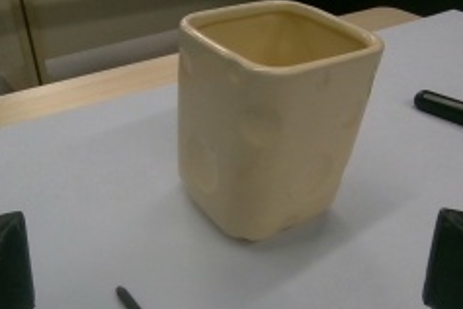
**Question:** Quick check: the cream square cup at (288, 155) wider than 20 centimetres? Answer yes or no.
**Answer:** No

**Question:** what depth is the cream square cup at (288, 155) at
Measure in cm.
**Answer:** 20.3

